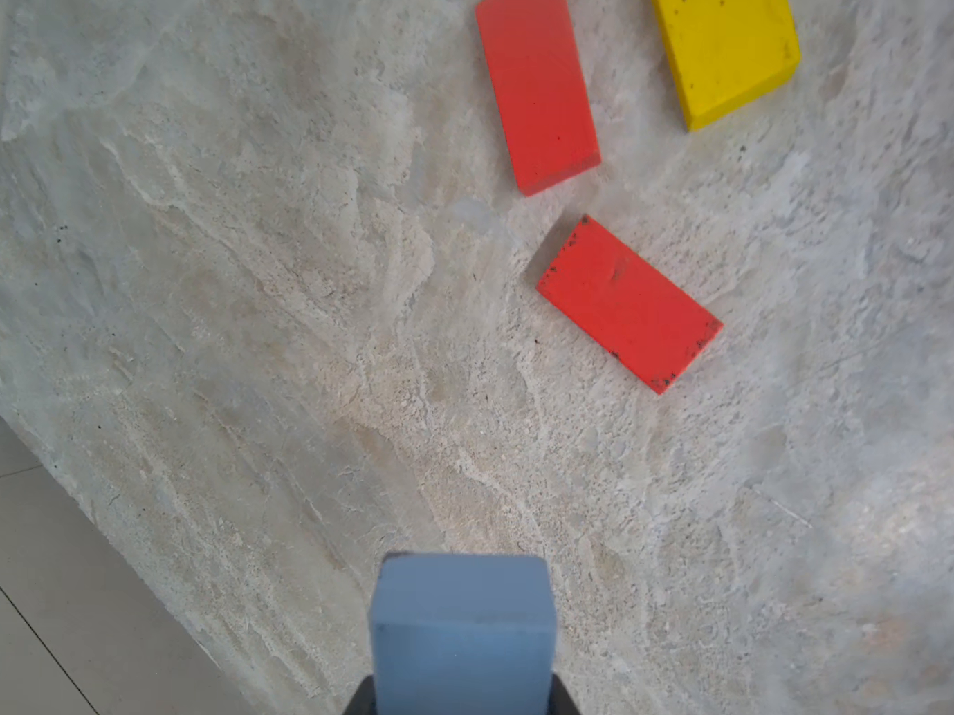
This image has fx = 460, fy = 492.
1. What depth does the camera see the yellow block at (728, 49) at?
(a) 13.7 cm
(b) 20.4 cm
a
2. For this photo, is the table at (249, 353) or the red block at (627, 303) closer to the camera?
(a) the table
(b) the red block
b
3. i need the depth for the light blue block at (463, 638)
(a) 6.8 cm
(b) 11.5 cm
a
